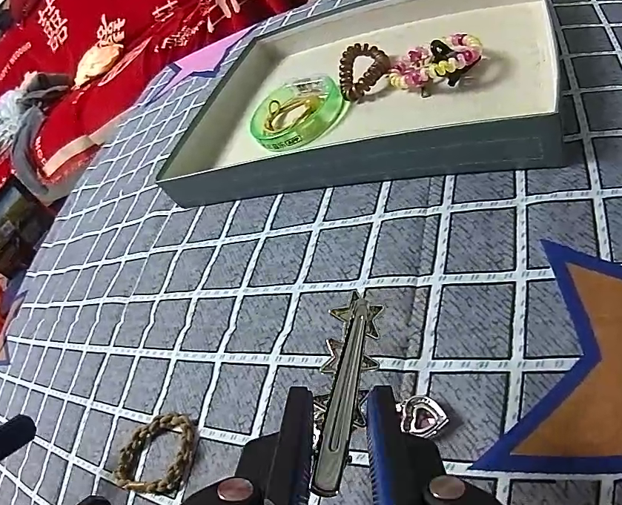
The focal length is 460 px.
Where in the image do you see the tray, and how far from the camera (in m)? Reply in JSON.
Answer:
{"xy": [364, 167], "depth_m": 0.261}

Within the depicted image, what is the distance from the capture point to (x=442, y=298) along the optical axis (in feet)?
0.658

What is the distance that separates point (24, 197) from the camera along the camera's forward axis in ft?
2.400

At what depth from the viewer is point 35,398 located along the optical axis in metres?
0.335

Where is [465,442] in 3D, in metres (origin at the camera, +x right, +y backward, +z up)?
(0.059, -0.157, -0.072)

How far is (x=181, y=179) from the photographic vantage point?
32.8 cm

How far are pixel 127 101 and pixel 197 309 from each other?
4.096 feet

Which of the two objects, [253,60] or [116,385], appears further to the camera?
[253,60]

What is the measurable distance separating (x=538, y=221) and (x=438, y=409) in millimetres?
101

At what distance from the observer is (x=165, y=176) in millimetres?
350

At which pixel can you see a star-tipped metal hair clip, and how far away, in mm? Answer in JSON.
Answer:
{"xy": [345, 390], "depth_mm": 126}

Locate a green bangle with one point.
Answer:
[301, 112]

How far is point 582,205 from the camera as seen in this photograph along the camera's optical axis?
18.9cm

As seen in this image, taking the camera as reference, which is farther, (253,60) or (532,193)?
(253,60)

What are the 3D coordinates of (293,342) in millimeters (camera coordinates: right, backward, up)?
(-9, -228, -45)

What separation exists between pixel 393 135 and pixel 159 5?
5.779 ft

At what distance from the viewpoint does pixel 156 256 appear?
0.344 metres

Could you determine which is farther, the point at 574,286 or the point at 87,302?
the point at 87,302

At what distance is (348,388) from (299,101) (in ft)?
0.890

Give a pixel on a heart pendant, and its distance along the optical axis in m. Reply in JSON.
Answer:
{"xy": [425, 417], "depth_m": 0.170}

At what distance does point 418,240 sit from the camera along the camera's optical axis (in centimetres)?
22.6
